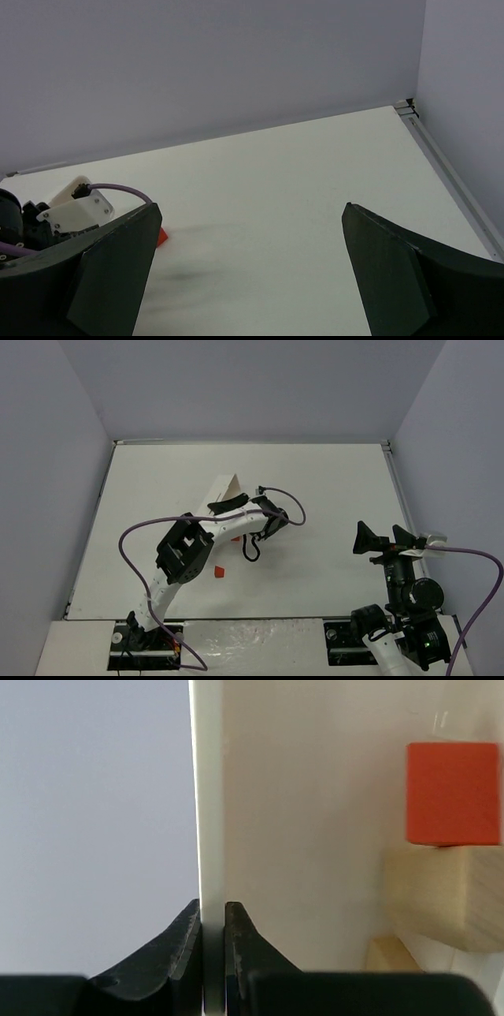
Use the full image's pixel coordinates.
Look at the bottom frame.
**Question:** Do you know how wide the red cube @ 453,792 is? Use m. No need to be exact.
**Answer:** Somewhere near 0.04 m.

